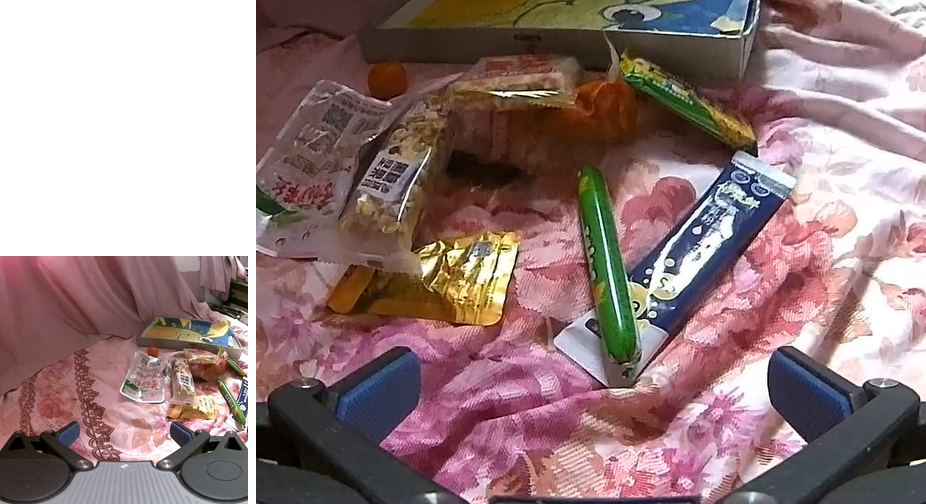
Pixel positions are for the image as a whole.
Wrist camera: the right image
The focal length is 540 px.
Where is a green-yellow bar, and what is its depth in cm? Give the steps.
Pixel: (685, 104)
Edges: (618, 60), (755, 144)
Span in pixels = √((755 - 618)² + (144 - 60)²) = 161 px
Actual span ≈ 10.8 cm
Depth = focal length × actual span / span in pixels = 540 × 10.8 / 161 = 36.2 cm
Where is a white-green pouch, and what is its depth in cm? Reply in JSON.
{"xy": [298, 180], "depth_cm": 33.7}
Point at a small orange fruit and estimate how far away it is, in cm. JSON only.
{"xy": [388, 79], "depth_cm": 40.5}
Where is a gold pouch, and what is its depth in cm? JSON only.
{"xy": [452, 277], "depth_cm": 27.6}
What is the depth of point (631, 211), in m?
0.315
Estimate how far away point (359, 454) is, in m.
0.065
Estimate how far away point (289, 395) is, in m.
0.078
